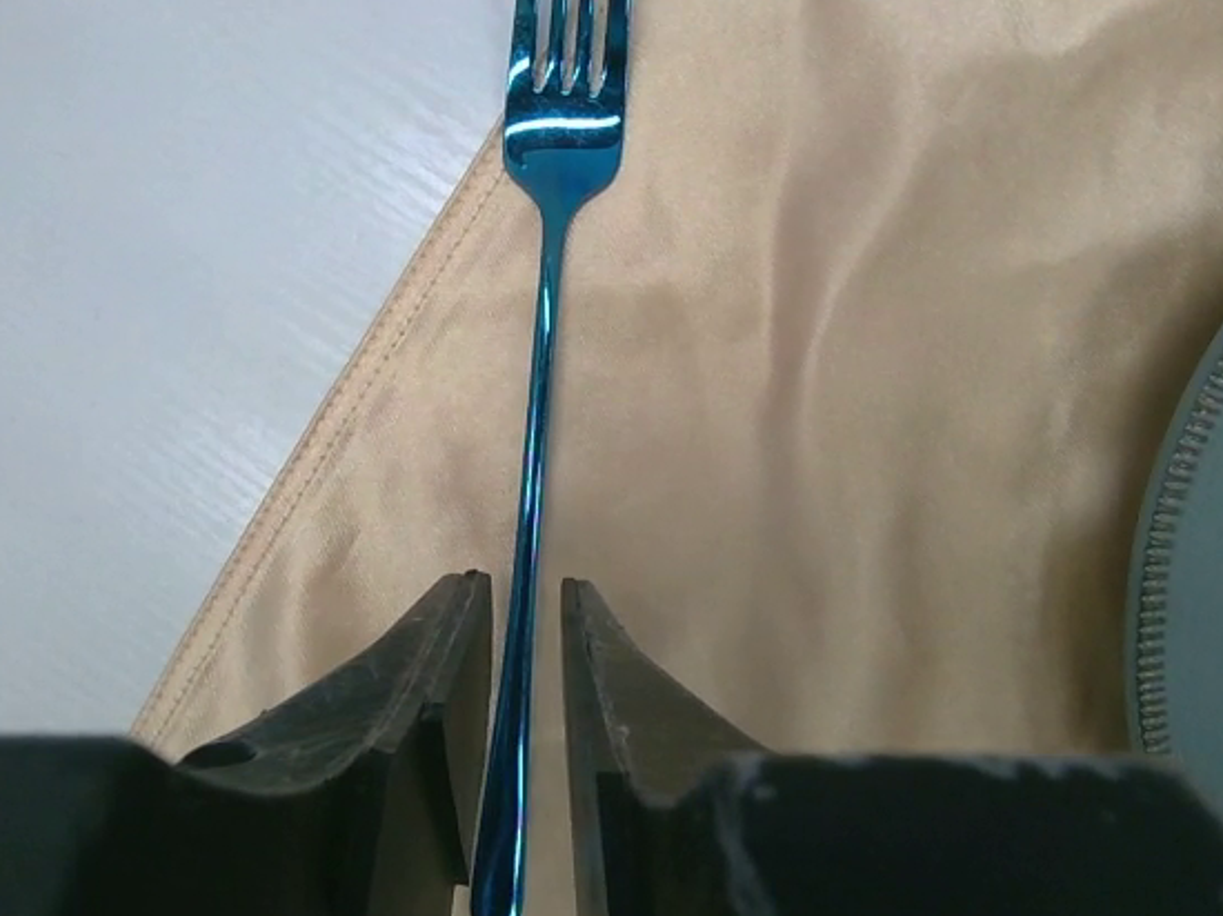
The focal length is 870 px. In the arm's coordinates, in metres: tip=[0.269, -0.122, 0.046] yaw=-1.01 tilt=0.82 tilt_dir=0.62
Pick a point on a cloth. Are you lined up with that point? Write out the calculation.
Cloth: pixel (908, 265)
Going straight down, the gripper lands at: (539, 561)
Offset right in the picture ≈ 0.072 m
Offset up in the picture ≈ 0.061 m
Picture right, in the arm's axes = (cos(yaw), sin(yaw)) = (cos(-1.01), sin(-1.01)) = (0.532, -0.847)
Picture up, in the arm's axes = (-sin(yaw), cos(yaw)) = (0.847, 0.532)
Move = offset right × picture right + offset up × picture up = 0.072 × (0.532, -0.847) + 0.061 × (0.847, 0.532) = (0.090, -0.029) m
New position = tip + move = (0.269, -0.122) + (0.090, -0.029) = (0.359, -0.151) m
Length of the move = √(0.090² + (-0.029)²) = 0.095 m
Lined up (within 0.02 m)? 0.095 ≥ 0.02, so no
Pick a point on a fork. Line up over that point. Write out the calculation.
Fork: pixel (563, 132)
Going straight down, the gripper lands at: (539, 561)
Offset right in the picture ≈ 0.004 m
Offset up in the picture ≈ 0.086 m
Picture right, in the arm's axes = (cos(yaw), sin(yaw)) = (cos(-1.01), sin(-1.01)) = (0.532, -0.847)
Picture up, in the arm's axes = (-sin(yaw), cos(yaw)) = (0.847, 0.532)
Move = offset right × picture right + offset up × picture up = 0.004 × (0.532, -0.847) + 0.086 × (0.847, 0.532) = (0.075, 0.042) m
New position = tip + move = (0.269, -0.122) + (0.075, 0.042) = (0.344, -0.080) m
Length of the move = √(0.075² + 0.042²) = 0.086 m
Lined up before the move (within 0.02 m)? 0.086 ≥ 0.02, so no
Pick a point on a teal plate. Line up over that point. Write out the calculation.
Teal plate: pixel (1190, 581)
Going straight down, the gripper lands at: (539, 561)
Offset right in the picture ≈ 0.121 m
Offset up in the picture ≈ 0.001 m
Picture right, in the arm's axes = (cos(yaw), sin(yaw)) = (cos(-1.01), sin(-1.01)) = (0.532, -0.847)
Picture up, in the arm's axes = (-sin(yaw), cos(yaw)) = (0.847, 0.532)
Move = offset right × picture right + offset up × picture up = 0.121 × (0.532, -0.847) + 0.001 × (0.847, 0.532) = (0.065, -0.102) m
New position = tip + move = (0.269, -0.122) + (0.065, -0.102) = (0.334, -0.224) m
Length of the move = √(0.065² + (-0.102)²) = 0.121 m
Lined up before the move (within 0.02 m)? 0.121 ≥ 0.02, so no
